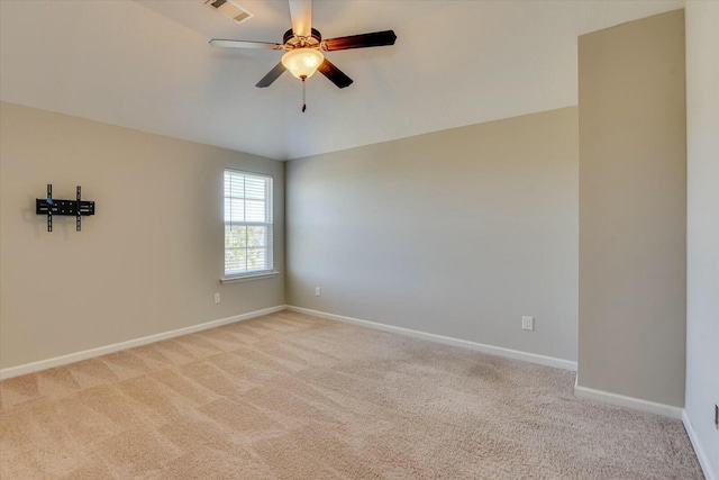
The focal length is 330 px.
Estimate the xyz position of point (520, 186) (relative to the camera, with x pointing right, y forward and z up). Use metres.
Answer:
(1.59, 3.26, 0.53)

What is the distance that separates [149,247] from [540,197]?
4.21 meters

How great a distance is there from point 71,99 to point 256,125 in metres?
1.86

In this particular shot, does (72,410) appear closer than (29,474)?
No

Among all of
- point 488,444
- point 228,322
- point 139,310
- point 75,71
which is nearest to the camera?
point 488,444

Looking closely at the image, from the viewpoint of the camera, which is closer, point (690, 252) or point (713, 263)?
point (713, 263)

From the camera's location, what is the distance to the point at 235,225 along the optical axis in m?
4.66

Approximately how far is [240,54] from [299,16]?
1.64 m

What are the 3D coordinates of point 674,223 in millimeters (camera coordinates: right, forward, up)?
(2102, 2199, 112)

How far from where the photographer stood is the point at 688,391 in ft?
6.96

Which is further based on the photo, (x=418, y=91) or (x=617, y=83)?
(x=418, y=91)

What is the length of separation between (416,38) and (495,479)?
3195 millimetres

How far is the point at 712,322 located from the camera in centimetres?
167

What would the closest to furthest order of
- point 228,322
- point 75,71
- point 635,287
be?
1. point 635,287
2. point 75,71
3. point 228,322

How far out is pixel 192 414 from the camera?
229 centimetres

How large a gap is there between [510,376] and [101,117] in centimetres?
463

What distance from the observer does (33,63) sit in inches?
105

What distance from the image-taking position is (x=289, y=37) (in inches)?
87.4

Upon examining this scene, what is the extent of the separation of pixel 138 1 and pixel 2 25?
93 cm

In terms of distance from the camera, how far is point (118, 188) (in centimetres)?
352

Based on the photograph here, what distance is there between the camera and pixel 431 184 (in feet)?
12.5

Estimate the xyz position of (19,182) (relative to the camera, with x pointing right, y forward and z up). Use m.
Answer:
(-3.00, 2.91, 0.51)

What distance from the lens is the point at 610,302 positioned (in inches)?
94.9
